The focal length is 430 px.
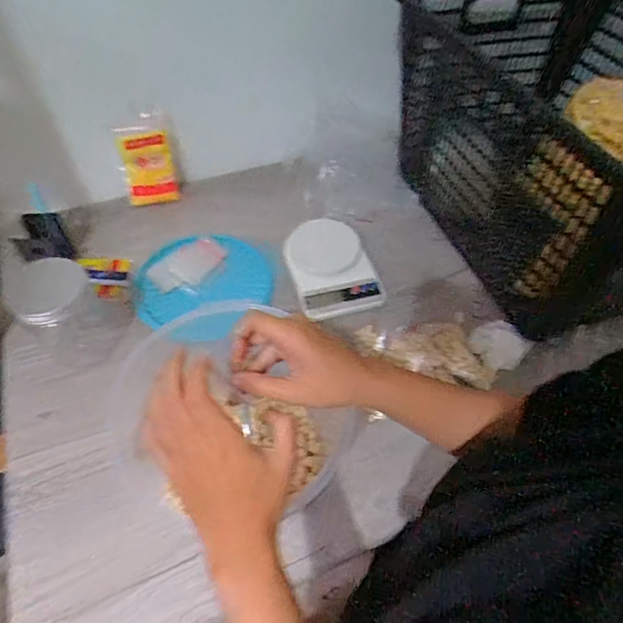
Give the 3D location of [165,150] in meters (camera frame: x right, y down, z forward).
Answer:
(-0.250, -0.275, 0.743)

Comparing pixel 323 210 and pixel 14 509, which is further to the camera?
pixel 323 210

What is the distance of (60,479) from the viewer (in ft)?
1.695

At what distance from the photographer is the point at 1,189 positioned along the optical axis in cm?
68.4

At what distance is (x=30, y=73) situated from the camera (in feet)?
2.095

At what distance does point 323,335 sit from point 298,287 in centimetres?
33.7

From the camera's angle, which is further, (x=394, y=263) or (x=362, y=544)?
(x=394, y=263)

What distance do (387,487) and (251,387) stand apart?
0.918 feet

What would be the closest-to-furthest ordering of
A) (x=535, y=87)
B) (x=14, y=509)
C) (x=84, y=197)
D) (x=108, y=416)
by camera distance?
(x=14, y=509), (x=108, y=416), (x=84, y=197), (x=535, y=87)

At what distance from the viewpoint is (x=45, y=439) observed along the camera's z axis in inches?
21.14

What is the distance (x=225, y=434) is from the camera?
0.288 m

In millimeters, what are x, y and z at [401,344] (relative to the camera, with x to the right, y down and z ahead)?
(123, 46, 593)

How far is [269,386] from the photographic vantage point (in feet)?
1.076

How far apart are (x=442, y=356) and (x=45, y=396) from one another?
0.529m

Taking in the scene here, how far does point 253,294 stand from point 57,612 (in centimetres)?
43.3

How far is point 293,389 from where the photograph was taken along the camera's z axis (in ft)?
1.076

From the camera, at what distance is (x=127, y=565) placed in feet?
1.570

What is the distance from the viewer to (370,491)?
0.514 m

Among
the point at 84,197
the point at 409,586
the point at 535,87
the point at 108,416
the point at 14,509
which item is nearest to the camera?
the point at 409,586

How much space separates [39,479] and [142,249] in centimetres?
37.3

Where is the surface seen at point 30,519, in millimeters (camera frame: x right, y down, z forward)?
(-311, 230, 482)

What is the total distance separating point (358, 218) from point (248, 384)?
0.552 metres

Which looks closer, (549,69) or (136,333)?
(136,333)
